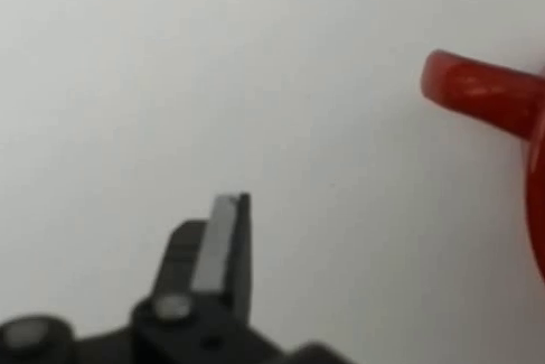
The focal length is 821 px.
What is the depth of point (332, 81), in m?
0.249
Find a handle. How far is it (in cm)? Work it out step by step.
Position in the image: (485, 90)
Opposite edges: (471, 118), (492, 65)
Apparent size = sqrt((492 - 471)**2 + (118 - 65)**2) = 57 px
Actual size ~ 1.3 cm
Distance = focal length * actual size / apparent size = 821 * 1.3 / 57 = 18.7 cm
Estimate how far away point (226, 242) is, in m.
0.137
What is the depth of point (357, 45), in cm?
24.6
